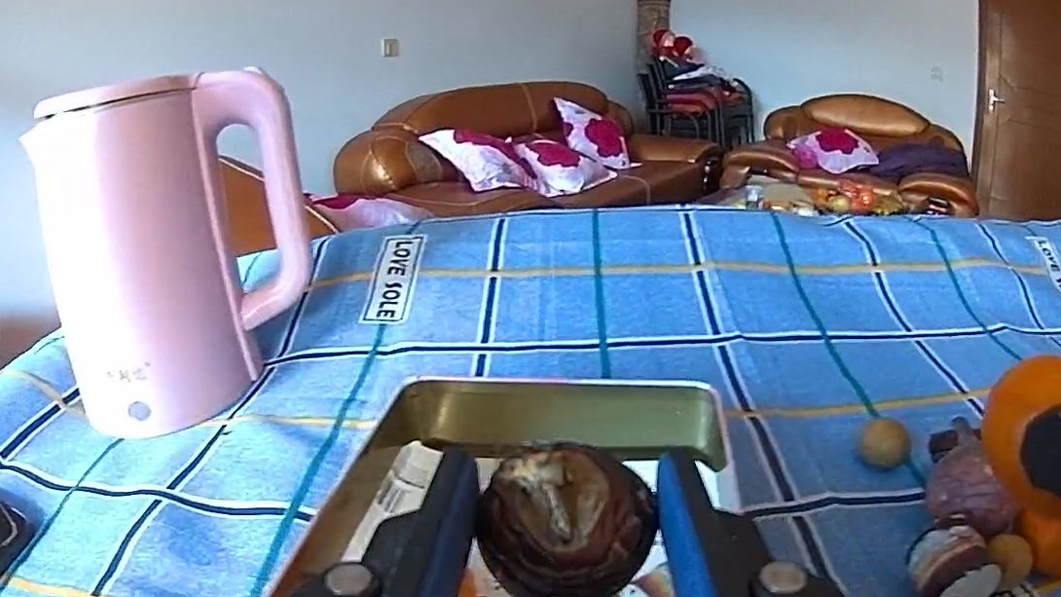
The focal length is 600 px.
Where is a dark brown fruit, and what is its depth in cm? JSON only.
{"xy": [567, 527], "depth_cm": 10.7}
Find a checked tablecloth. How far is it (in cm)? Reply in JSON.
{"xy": [603, 293], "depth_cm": 42.7}
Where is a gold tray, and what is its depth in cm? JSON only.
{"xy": [565, 410], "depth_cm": 28.0}
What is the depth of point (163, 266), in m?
0.293
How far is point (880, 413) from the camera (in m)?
0.311
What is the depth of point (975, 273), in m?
0.432
